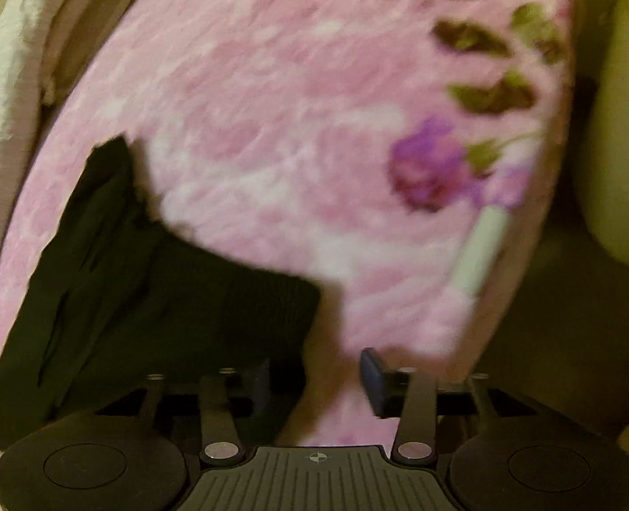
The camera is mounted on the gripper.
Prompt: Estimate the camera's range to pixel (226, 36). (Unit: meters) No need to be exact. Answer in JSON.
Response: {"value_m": 0.31}

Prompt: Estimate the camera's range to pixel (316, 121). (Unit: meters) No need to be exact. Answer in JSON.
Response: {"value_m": 0.22}

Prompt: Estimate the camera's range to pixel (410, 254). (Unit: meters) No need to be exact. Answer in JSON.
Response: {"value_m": 0.18}

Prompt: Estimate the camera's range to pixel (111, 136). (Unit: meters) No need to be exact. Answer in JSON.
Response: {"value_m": 0.38}

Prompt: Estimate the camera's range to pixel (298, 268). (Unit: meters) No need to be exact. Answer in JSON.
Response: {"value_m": 0.20}

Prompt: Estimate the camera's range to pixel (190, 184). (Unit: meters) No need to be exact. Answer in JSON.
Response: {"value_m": 0.26}

